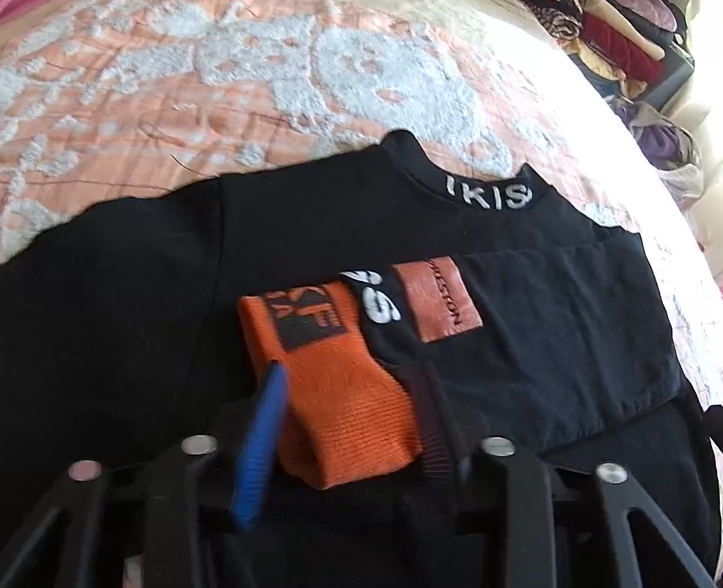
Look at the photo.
Question: Looking at this photo, what's the depth of point (166,223)? In cm, please. Round it. Tell me briefly.
Answer: Point (166,223) sits about 17 cm away.

Question: Where in the image do you see the black sweatshirt, and how far from the camera (in cm)?
Answer: (108,306), 14 cm

Question: How far from the camera would you say point (353,280) is? In cm, please. Round it. Tell me briefly.
Answer: About 18 cm.

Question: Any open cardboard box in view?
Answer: no

Question: orange cuff visible?
Answer: yes

